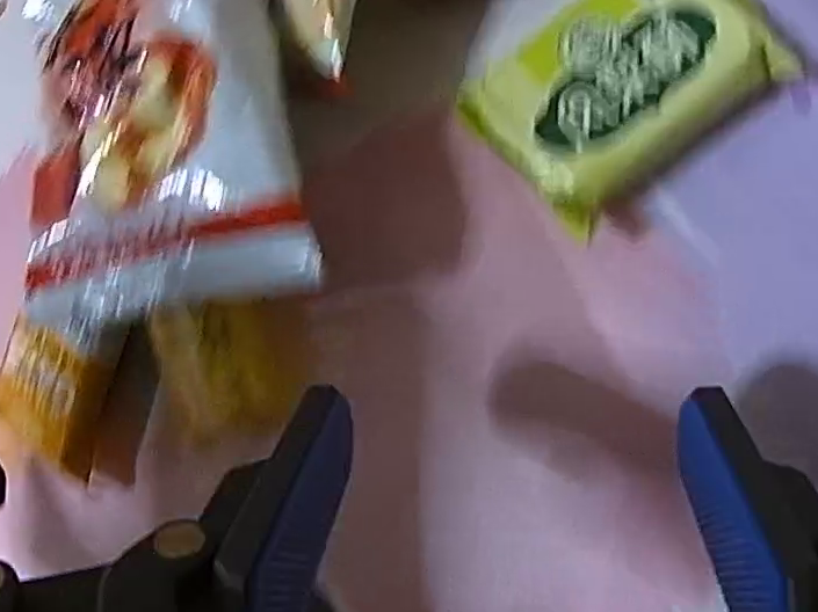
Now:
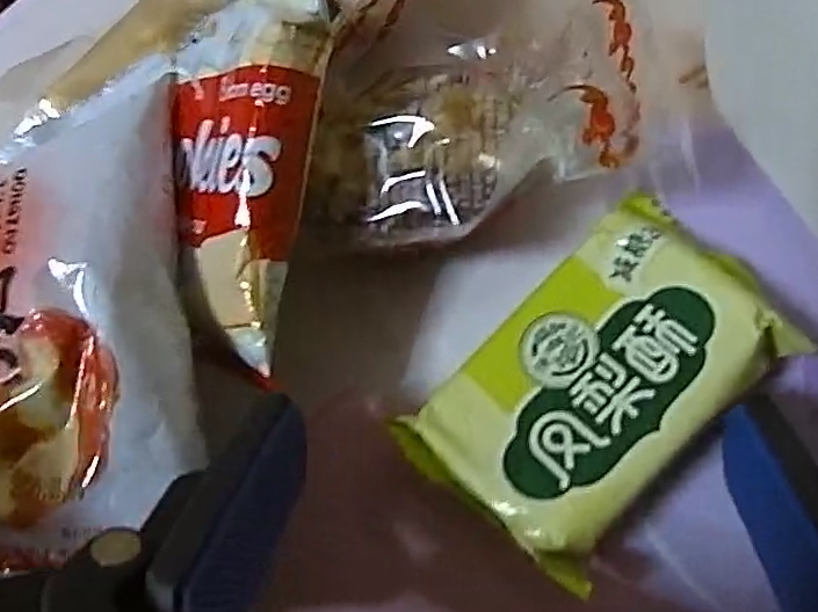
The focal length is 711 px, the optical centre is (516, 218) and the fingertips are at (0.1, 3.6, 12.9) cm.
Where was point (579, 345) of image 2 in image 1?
[600, 35]
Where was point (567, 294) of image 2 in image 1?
out of view
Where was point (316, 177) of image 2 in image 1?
out of view
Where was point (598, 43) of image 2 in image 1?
out of view
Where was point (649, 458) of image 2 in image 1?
[655, 138]
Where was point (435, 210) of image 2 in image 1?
out of view
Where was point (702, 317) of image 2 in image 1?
[706, 25]
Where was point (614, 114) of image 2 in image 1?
out of view
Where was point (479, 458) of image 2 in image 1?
[518, 121]
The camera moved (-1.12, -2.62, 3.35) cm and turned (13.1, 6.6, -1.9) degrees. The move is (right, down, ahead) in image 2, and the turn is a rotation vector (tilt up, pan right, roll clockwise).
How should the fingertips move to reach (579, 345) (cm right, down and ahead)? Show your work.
Match in image 1: (600, 35)
Lens distortion: small
Without the rotation = (600, 35) rotated by (-13.1, -6.6, 1.9) degrees = (519, 204)
Disparity in y = 204 − 345 = -141 px
Pixels from centre = 204 − 218 = -14 px
Depth = (focal length × move down − pixels from centre × move ahead) / disparity = (711 × (-2.62) − (-14) × 3.35) / (-141) = (-1862.82 − (-46.9)) / (-141) = -1815.92 / (-141) = 12.9 cm
Right of the camera = (x − centre x) × depth / focal length = (579 − 516) × 12.9 / 711 = 1.1 cm
Down from the camera = (y − centre y) × depth / focal length = (345 − 218) × 12.9 / 711 = 2.3 cm
Offset = (right, down, depth) − fingertips = (1.1, 2.3, 12.9) − (0.1, 3.6, 12.9) = (1.0, -1.3, 0.0) cm
Is that point where the fingertips would close? maybe
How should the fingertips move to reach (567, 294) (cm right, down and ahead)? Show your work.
Match in image 1: out of view, so can't triangulate
Depth ≈ 12.7 cm
Right of the camera = (x − centre x) × depth / focal length = (567 − 516) × 12.7 / 711 = 0.9 cm
Down from the camera = (y − centre y) × depth / focal length = (294 − 218) × 12.7 / 711 = 1.4 cm
Offset = (right, down, depth) − fingertips = (0.9, 1.4, 12.7) − (0.1, 3.6, 12.9) = (0.8, -2.2, -0.2) cm
Is that point where the fingertips would close? no
